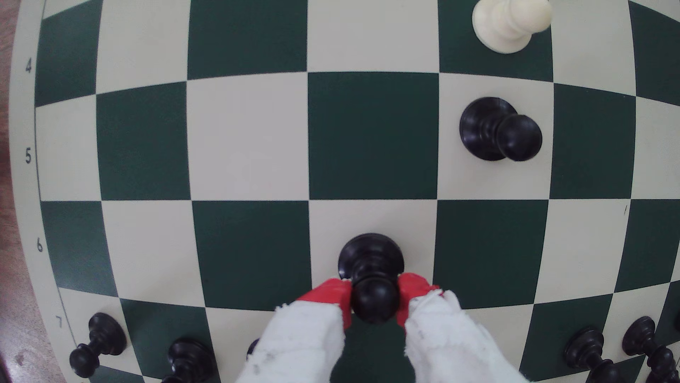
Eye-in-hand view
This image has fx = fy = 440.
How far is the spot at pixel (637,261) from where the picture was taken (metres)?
0.131 metres.

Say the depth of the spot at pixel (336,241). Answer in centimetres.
12.7 centimetres.

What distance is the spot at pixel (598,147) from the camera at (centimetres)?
12.0 centimetres.

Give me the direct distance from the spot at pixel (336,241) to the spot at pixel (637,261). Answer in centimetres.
11.2 centimetres.

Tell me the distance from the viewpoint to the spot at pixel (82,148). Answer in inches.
4.7 inches.

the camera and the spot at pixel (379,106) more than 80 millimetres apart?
Yes.

